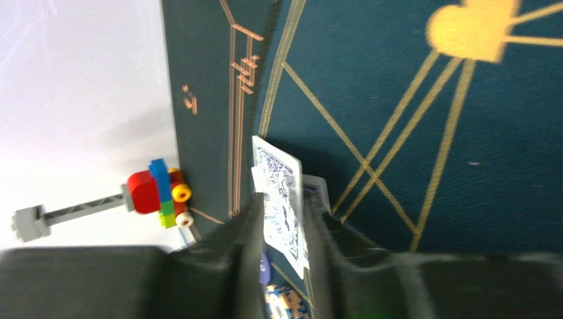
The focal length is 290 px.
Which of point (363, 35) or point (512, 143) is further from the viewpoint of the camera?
point (363, 35)

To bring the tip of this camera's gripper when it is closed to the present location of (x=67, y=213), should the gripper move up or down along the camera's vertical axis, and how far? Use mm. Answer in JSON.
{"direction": "down", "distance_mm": 44}

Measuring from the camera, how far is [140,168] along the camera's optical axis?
1.765 feet

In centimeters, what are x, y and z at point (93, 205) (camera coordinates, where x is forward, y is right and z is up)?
(42.2, -28.5, -6.1)

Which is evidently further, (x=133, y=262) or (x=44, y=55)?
(x=44, y=55)

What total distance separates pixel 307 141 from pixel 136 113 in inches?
16.51

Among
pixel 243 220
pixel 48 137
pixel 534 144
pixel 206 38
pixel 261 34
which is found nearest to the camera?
pixel 534 144

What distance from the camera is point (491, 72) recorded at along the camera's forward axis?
79 mm

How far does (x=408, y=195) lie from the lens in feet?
0.36

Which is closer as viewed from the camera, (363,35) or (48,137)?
(363,35)

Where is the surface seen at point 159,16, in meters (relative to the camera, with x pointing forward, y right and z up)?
(0.405, -0.181, 0.209)

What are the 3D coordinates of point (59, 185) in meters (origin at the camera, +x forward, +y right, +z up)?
(0.480, -0.383, -0.037)

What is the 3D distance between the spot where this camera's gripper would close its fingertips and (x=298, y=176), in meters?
0.02

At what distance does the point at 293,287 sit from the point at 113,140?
424 mm

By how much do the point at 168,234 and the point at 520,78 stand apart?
2.359 ft

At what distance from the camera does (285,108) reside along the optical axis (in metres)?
0.17

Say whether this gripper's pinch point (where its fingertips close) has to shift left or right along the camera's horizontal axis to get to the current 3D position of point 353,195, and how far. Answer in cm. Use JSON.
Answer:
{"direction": "right", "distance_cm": 3.4}

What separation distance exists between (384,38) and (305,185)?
3.46 inches

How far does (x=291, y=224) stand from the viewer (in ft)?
0.61

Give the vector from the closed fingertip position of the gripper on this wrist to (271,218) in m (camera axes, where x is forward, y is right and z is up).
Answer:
(0.068, -0.010, -0.015)

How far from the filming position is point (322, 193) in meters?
0.15

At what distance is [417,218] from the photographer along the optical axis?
110 mm

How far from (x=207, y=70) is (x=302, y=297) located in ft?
0.70

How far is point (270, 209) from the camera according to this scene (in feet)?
0.70

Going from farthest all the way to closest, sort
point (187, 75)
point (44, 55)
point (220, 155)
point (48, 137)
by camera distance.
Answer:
point (48, 137) → point (44, 55) → point (187, 75) → point (220, 155)

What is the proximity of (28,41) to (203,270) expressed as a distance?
48.0cm

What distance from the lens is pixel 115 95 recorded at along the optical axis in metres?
0.45
